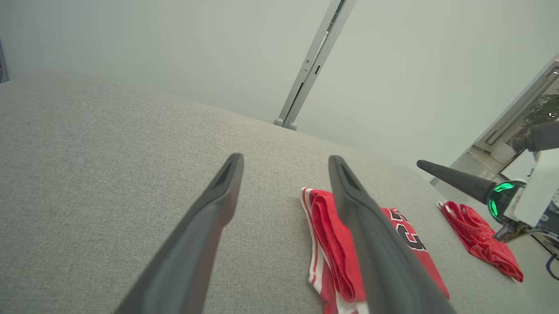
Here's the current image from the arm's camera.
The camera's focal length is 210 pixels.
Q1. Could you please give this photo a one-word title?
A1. Laundry

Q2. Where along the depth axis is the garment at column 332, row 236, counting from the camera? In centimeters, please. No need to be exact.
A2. The range from the camera to the garment at column 332, row 236 is 27 cm.

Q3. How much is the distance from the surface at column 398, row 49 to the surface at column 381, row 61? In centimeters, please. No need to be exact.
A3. Straight-line distance, the surface at column 398, row 49 to the surface at column 381, row 61: 7 cm.

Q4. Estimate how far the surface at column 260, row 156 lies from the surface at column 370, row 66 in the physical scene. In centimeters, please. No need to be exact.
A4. A string stretched from the surface at column 370, row 66 to the surface at column 260, row 156 would measure 70 cm.

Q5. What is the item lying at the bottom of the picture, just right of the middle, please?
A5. A folded red fabric item

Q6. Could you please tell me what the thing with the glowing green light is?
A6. It appears to be part of another robot arm, with a dark finger-like tip.

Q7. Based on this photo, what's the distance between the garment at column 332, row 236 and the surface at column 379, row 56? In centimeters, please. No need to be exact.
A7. As the crow flies, the garment at column 332, row 236 to the surface at column 379, row 56 is 81 cm.

